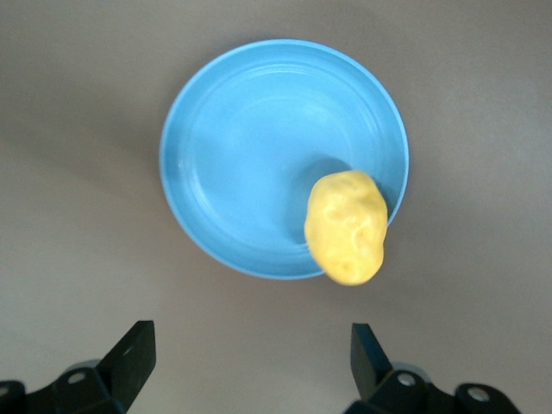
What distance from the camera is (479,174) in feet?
0.938

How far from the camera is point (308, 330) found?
0.360 m

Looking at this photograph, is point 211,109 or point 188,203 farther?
point 188,203

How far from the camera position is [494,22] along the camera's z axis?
0.794 feet

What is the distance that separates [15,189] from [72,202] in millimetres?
54

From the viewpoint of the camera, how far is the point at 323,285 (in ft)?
1.104

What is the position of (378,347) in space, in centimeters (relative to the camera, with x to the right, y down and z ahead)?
(3.8, 5.2, 12.5)

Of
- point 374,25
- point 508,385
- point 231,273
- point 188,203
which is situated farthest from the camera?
point 508,385

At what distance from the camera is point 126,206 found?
31.4 cm

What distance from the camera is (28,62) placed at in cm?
26.9

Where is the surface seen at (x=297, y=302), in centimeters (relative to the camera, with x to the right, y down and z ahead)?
(2.1, 9.7, 34.6)

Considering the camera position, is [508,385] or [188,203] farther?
[508,385]

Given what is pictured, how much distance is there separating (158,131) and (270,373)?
293mm

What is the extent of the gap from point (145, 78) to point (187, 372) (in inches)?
12.81

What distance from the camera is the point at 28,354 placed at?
397mm

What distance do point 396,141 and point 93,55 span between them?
0.826 feet

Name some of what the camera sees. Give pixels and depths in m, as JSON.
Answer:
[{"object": "potato", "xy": [348, 225], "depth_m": 0.246}, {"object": "plate", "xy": [259, 154], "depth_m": 0.283}]

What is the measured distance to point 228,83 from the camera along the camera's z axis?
25.5 centimetres
